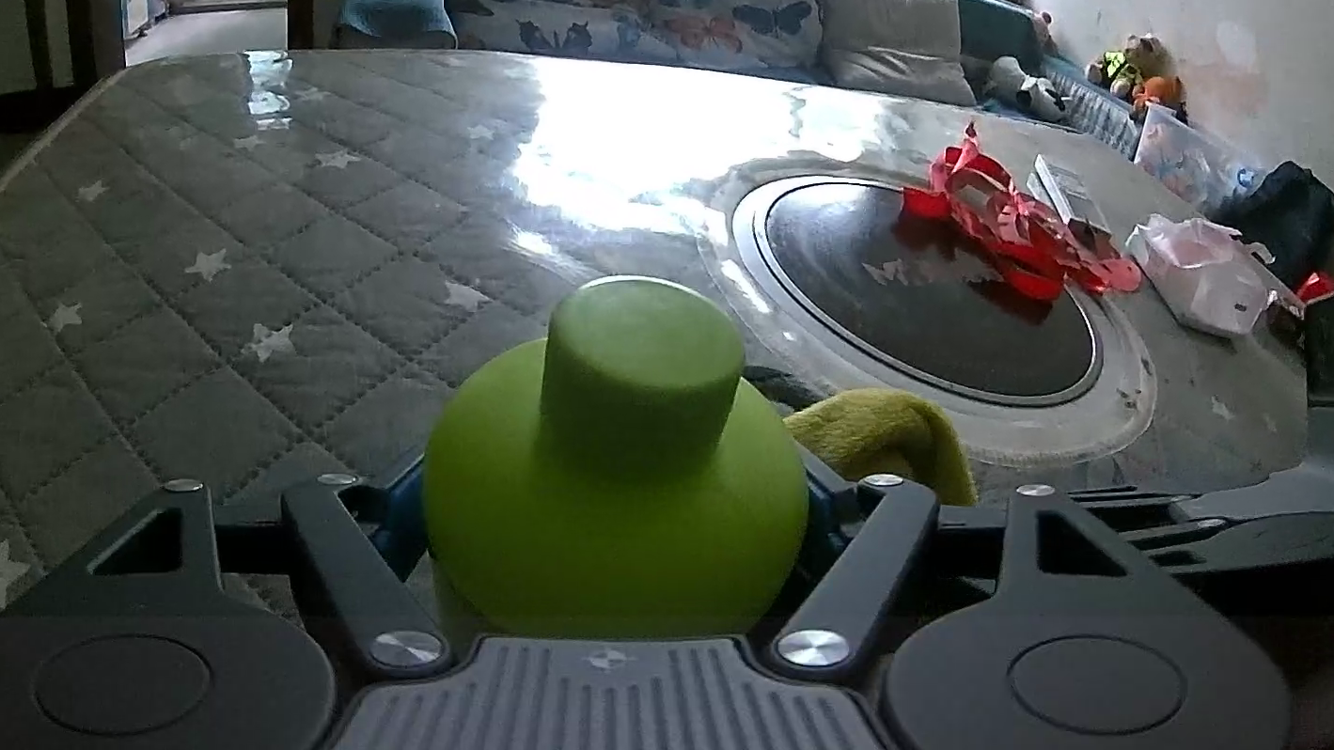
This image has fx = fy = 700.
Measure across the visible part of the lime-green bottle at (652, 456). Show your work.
Real span ~ 6.0 cm
Endpoints: (426, 461), (798, 454)
Span in pixels = sqrt((798 - 426)**2 + (461 - 454)**2) = 372 px
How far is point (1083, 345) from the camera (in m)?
0.340
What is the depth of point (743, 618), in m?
0.096
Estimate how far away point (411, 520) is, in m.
0.106
